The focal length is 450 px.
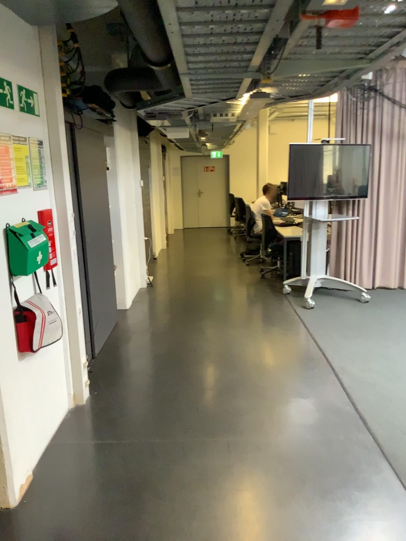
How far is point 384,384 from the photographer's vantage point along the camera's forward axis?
10.9ft

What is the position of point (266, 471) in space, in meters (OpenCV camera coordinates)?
(0.35, 1.13, 2.45)

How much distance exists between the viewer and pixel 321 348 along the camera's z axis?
406 centimetres

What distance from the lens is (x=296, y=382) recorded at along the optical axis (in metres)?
3.44

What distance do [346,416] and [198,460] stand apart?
106cm

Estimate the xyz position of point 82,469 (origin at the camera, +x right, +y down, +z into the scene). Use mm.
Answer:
(-668, 1142, 2502)

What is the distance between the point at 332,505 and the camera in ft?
7.18

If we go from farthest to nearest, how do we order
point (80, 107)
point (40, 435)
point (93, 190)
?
1. point (93, 190)
2. point (80, 107)
3. point (40, 435)

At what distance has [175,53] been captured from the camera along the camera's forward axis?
6.15ft

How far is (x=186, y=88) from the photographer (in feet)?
8.86

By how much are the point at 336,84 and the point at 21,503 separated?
3023 millimetres

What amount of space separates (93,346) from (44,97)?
7.33 ft

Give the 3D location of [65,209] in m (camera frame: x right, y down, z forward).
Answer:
(-0.92, -0.37, 3.02)

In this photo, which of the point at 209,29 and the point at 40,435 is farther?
the point at 40,435

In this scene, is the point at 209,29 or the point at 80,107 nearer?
the point at 209,29

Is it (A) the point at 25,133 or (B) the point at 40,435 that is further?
(B) the point at 40,435

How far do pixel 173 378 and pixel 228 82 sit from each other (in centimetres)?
221

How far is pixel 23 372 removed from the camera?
2334 millimetres

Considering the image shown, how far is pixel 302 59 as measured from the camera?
86.2 inches

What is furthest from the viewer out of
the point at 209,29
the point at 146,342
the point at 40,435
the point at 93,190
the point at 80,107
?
the point at 146,342

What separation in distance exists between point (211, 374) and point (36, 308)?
168 cm

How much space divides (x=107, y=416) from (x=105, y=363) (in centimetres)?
86

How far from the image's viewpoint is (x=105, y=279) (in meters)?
4.54
